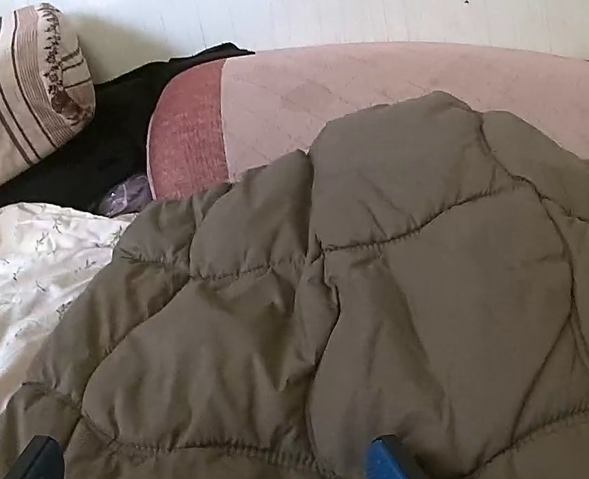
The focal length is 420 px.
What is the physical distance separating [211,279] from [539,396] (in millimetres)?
146

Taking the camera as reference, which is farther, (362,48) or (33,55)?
(362,48)

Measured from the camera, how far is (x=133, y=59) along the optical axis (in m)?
0.646

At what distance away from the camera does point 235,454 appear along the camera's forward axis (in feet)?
0.394

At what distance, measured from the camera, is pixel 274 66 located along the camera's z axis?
46.4 cm

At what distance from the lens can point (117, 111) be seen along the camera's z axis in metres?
0.510

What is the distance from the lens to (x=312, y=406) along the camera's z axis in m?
0.132

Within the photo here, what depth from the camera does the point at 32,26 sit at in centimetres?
40.7

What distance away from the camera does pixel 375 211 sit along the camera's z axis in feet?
0.589

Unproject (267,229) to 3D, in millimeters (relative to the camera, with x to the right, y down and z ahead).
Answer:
(-13, -5, 201)

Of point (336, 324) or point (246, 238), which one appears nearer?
point (336, 324)

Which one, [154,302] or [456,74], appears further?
[456,74]

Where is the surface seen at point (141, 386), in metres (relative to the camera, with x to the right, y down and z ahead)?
(-0.056, 0.054, 0.142)

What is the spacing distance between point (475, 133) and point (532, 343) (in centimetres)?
10.7

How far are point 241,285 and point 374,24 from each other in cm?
61.4

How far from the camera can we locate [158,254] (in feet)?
0.725

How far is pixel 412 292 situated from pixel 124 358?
115 mm

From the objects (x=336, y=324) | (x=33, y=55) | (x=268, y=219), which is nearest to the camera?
(x=336, y=324)

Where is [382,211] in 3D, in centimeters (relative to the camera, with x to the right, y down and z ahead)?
(3.7, -1.3, 17.8)

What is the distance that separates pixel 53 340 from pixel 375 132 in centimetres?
18.8

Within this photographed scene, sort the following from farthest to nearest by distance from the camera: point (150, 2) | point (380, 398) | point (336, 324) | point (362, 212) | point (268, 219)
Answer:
1. point (150, 2)
2. point (268, 219)
3. point (362, 212)
4. point (336, 324)
5. point (380, 398)

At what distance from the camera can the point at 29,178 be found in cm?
46.6

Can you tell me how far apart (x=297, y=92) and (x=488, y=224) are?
328 mm
